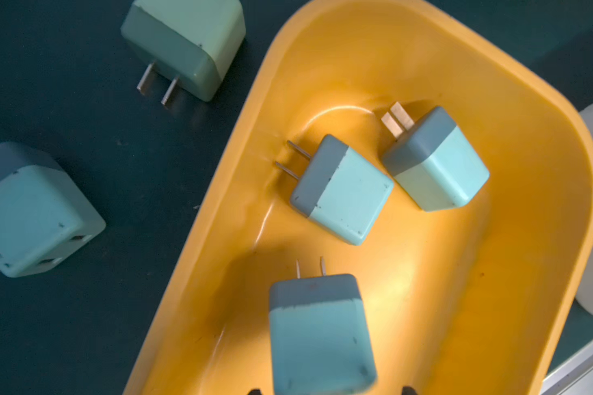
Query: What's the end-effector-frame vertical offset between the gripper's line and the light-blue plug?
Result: Up by 8 mm.
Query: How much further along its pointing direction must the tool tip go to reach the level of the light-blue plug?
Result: Approximately 13 mm.
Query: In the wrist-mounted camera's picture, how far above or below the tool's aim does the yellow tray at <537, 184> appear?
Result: Up by 43 mm.
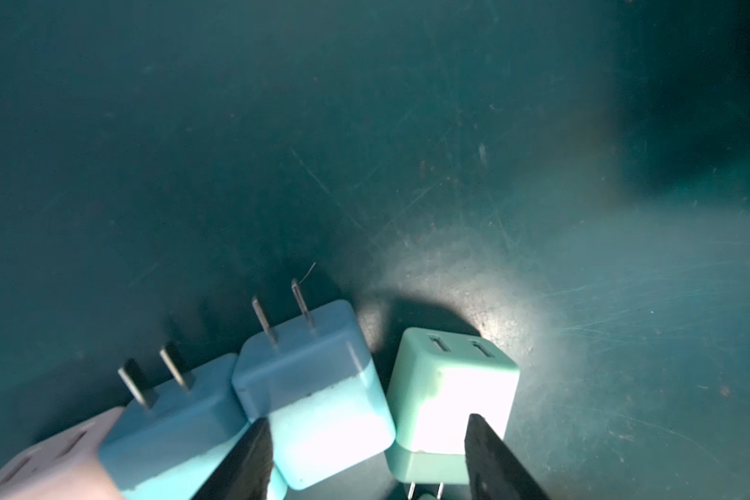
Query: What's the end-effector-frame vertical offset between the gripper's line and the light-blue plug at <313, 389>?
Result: Up by 7 mm.
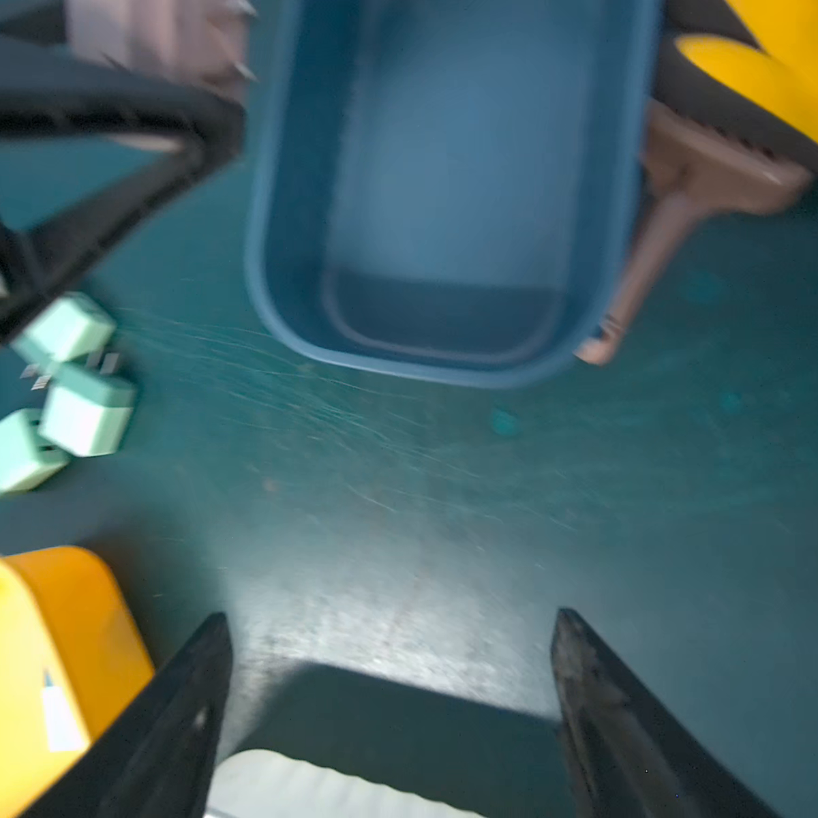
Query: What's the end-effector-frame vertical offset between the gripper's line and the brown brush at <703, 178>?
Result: Up by 74 mm.
